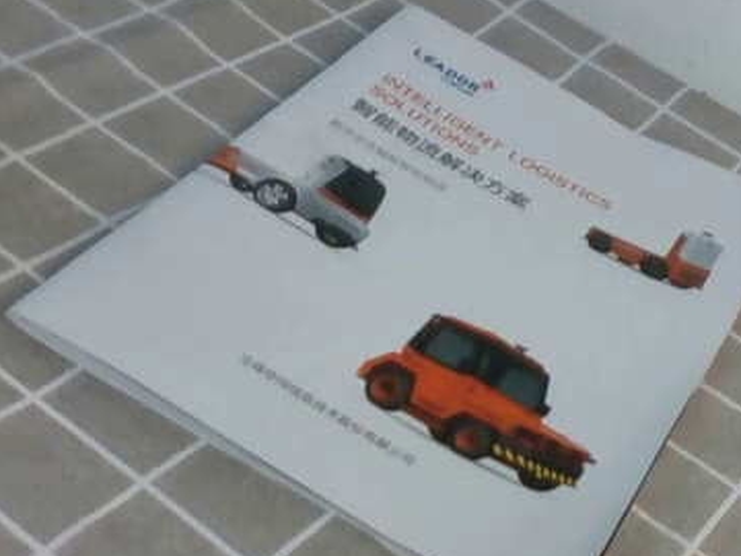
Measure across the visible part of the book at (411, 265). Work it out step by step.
True size: about 21.2 cm
Edges: (214, 154), (677, 415)
Size in the image = sqrt((677 - 214)^2 + (415 - 154)^2) = 531 px
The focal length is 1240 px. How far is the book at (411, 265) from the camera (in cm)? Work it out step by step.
Distance from the camera = focal length * true size / size in the image = 1240 * 21.2 / 531 = 49.5 cm
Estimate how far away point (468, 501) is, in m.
0.42
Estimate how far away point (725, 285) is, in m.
0.54
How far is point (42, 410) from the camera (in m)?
0.40
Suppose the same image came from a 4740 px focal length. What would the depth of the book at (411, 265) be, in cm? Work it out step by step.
Distance from the camera = focal length * true size / size in the image = 4740 * 21.2 / 531 = 189.2 cm
